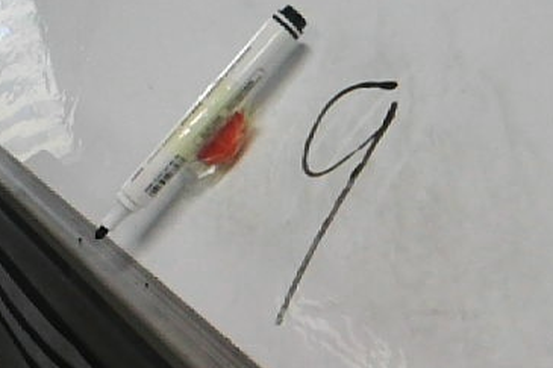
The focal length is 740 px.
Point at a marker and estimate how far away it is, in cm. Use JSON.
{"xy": [220, 108], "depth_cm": 33.5}
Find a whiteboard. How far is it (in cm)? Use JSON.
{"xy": [499, 323], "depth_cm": 24.4}
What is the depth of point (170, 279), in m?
0.34
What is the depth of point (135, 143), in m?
0.40
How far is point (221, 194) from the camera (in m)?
0.34
